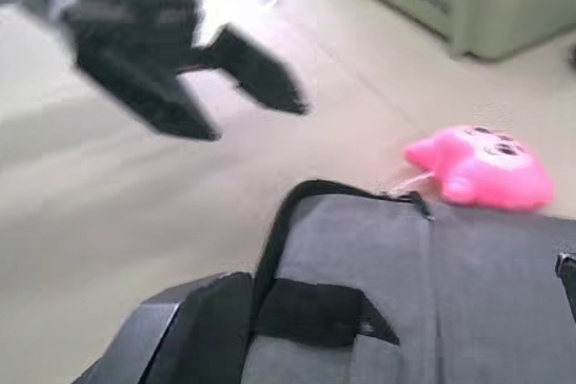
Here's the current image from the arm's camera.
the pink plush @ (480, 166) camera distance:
34.0 centimeters.
